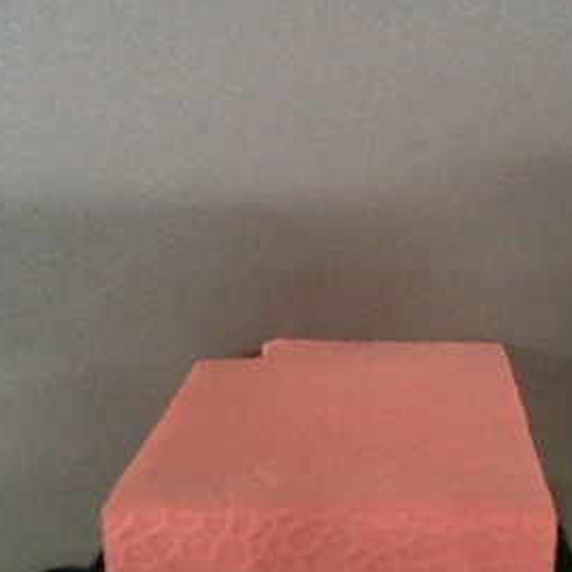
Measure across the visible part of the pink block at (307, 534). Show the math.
Real size ≈ 6.0 cm
Edges: (105, 534), (553, 534)
Size in pixels = 553 - 105 = 448 px
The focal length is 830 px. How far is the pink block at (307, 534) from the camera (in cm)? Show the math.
Distance = focal length * real size / size in pixels = 830 * 6.0 / 448 = 11.1 cm
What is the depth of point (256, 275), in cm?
15.9
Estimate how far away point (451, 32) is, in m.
0.151
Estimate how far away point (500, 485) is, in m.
0.115
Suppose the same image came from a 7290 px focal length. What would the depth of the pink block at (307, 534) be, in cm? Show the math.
Distance = focal length * real size / size in pixels = 7290 * 6.0 / 448 = 97.6 cm
